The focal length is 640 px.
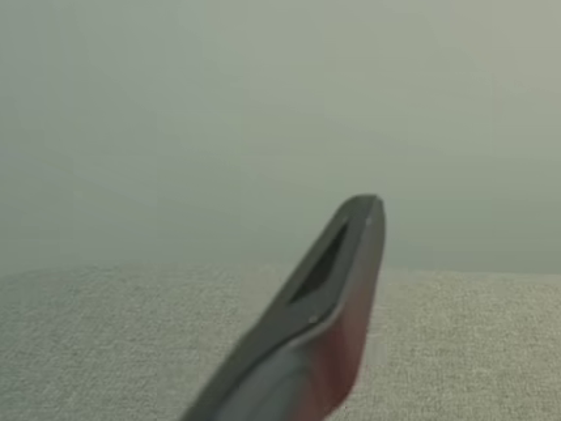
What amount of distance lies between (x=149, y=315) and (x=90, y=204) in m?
0.325

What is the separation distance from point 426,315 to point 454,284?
0.040 metres

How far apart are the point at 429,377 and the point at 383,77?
1.206 feet

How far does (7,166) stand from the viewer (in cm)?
68.7

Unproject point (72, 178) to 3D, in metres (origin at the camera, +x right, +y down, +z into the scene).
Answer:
(-0.189, -0.032, 0.692)

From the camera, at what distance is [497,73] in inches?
24.26

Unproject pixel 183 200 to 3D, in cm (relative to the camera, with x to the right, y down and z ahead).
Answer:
(-9.1, -1.1, 69.9)

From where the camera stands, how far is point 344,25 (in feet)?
1.982

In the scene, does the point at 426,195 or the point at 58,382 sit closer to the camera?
the point at 58,382

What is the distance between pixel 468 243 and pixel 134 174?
1.168ft

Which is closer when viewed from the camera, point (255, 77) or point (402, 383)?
point (402, 383)

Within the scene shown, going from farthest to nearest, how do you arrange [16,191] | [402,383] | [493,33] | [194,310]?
[16,191], [493,33], [194,310], [402,383]

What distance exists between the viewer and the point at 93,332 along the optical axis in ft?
1.300

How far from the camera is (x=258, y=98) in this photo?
643 millimetres

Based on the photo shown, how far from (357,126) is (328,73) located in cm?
6.1

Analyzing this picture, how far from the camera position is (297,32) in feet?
2.000

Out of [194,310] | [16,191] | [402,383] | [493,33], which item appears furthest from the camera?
[16,191]

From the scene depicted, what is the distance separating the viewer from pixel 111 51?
0.626 m

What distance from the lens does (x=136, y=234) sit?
72.2cm

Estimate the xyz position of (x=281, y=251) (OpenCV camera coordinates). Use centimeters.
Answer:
(0.3, 4.3, 72.7)

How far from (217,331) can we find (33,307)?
0.114 meters

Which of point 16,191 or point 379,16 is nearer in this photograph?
point 379,16

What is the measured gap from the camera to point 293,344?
0.271 ft
